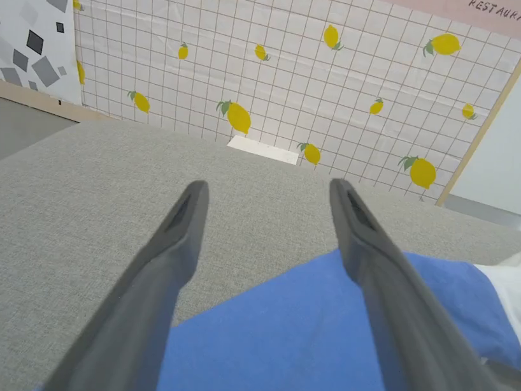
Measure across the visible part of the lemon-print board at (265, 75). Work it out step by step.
Physical span ≈ 126.8 cm
Opposite edges: (85, 75), (509, 75)
Span in the image = 509 - 85 = 424 px
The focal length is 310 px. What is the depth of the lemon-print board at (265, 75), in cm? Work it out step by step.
Distance from the camera = focal length * physical span / span in the image = 310 * 126.8 / 424 = 92.7 cm
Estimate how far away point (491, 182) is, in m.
1.088
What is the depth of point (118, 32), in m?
0.966
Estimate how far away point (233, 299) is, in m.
0.256
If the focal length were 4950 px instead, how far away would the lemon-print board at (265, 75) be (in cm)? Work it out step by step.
Distance from the camera = focal length * physical span / span in the image = 4950 * 126.8 / 424 = 1480.3 cm
